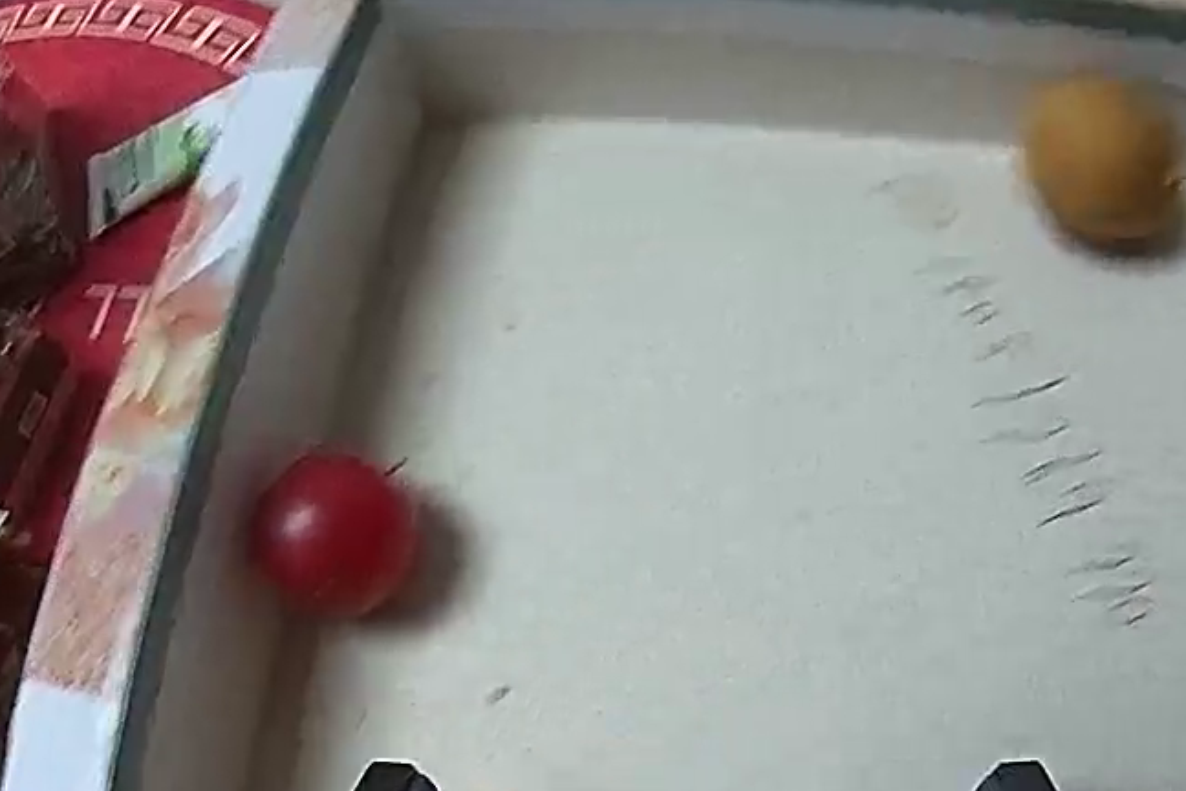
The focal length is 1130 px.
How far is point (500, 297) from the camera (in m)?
0.176
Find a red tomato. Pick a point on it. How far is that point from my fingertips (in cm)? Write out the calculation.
Where the fingertips would meet: at (702, 787), depth: about 13.1 cm
Red tomato: at (332, 535), depth: about 14.4 cm
Ahead = object depth - fingertip depth = 14.4 - 13.1 = 1.3 cm
Right of the fingertips: about -4.9 cm
Down from the fingertips: about -2.9 cm
Straight-line distance = sqrt(ahead^2 + right^2 + down^2) = sqrt(1.3^2 + (-4.9)^2 + (-2.9)^2) = 5.8 cm
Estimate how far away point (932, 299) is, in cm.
17.0
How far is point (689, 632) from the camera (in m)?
0.154
